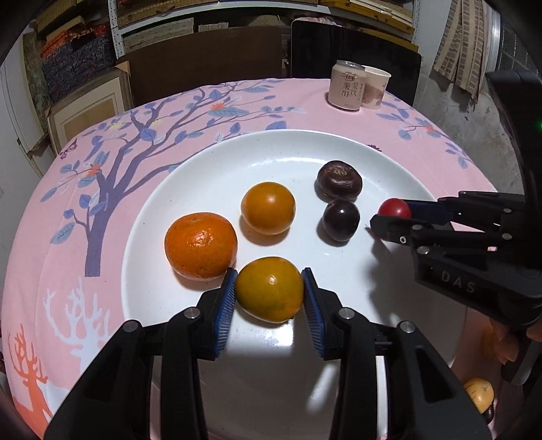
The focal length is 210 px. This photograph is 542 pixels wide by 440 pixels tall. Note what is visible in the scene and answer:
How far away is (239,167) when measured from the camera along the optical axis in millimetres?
191

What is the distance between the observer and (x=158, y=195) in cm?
14.5

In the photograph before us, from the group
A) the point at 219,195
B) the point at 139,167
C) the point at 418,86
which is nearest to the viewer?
the point at 219,195

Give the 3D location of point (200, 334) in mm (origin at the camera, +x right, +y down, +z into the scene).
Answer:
(-25, 42, 68)

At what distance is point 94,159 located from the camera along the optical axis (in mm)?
238

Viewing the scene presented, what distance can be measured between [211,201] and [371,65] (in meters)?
1.381

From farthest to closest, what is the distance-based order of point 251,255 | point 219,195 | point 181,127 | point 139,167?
point 181,127 → point 139,167 → point 219,195 → point 251,255

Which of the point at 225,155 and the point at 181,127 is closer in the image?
the point at 225,155

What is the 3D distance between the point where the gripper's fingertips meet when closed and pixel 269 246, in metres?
0.029

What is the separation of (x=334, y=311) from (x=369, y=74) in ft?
1.330

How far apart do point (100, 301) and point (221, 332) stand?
132 millimetres

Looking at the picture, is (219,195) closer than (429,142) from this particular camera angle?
Yes

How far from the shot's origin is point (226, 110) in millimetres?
301

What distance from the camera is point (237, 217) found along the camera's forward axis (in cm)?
16.7

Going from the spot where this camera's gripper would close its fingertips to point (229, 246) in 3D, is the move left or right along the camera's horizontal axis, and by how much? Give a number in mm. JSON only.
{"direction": "left", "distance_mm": 22}

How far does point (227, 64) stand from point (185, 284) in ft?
3.777

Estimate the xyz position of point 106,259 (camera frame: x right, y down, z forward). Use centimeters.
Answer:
(-14.7, 3.3, 14.6)

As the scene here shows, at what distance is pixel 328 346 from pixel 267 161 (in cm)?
17.3

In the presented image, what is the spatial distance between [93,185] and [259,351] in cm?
27.9

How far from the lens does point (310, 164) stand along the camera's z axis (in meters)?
0.202

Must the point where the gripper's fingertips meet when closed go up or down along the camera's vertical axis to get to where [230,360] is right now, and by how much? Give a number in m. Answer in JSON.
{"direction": "down", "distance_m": 0.048}

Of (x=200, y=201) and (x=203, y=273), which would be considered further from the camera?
(x=200, y=201)

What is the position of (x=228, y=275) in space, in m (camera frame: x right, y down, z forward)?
(-0.021, 0.028, 0.110)

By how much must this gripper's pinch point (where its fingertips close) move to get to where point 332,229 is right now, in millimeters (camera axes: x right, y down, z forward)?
(46, -30, 13)

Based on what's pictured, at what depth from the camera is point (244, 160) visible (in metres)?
0.193

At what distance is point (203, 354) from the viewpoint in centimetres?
6.2

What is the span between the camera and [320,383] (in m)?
0.096
